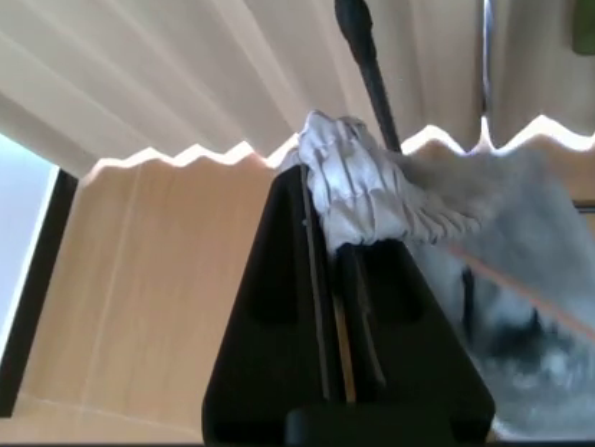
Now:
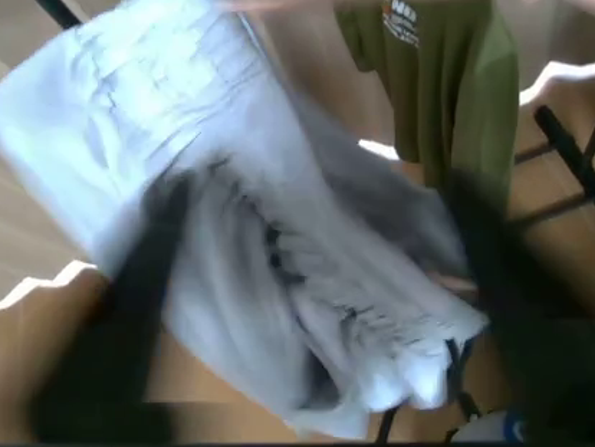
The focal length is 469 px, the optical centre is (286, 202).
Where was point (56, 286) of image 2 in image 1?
[173, 165]
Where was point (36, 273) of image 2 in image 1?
[159, 147]
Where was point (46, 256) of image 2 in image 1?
[171, 134]
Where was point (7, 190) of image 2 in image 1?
[160, 64]
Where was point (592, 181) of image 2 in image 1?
out of view
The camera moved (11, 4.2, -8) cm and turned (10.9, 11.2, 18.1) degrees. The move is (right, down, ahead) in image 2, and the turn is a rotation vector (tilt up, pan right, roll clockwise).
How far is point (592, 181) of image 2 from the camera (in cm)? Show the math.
In image 1: out of view, so can't triangulate
Estimated depth ≈ 106.7 cm
